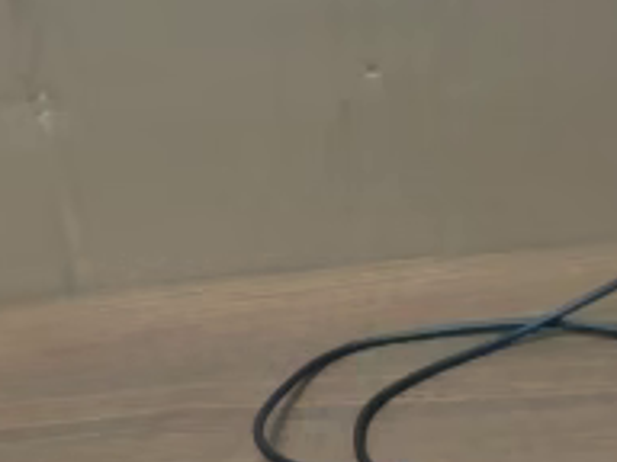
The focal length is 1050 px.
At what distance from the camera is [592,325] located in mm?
533

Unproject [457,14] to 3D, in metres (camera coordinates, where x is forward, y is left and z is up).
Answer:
(0.589, -0.079, 0.116)

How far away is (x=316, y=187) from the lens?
0.62 meters

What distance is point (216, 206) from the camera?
24.60 inches

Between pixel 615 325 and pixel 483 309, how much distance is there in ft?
0.23

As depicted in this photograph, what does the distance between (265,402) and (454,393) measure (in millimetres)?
89

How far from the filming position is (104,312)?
623 millimetres

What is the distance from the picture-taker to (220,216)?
62.6cm

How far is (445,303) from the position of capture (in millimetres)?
576

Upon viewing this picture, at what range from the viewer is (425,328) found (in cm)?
55.4

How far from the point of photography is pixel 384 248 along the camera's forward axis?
63.3 cm

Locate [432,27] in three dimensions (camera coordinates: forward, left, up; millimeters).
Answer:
(590, -65, 110)

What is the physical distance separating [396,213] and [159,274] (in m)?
0.15

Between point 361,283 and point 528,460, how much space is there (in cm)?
20.1

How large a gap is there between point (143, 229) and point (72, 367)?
4.20 inches

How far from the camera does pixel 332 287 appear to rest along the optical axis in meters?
0.62

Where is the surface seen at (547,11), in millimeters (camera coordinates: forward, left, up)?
(588, -126, 117)
